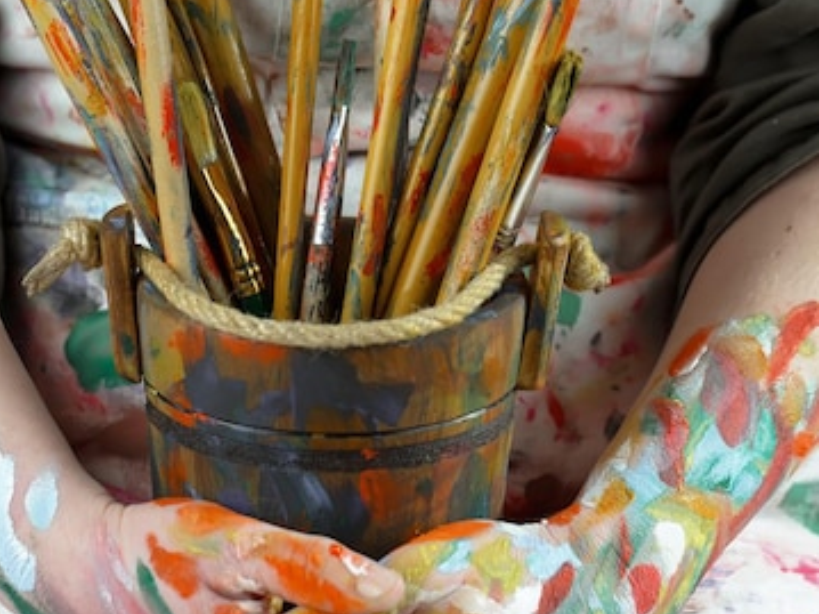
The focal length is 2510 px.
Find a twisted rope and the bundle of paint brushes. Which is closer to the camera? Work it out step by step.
Twisted rope: at (311, 332), depth ≈ 104.1 cm
Bundle of paint brushes: at (195, 44), depth ≈ 116.4 cm
Depths: 104.1 < 116.4
Answer: twisted rope
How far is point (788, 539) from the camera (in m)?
1.30
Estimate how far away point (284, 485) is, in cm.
107.1
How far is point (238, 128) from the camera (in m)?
1.17
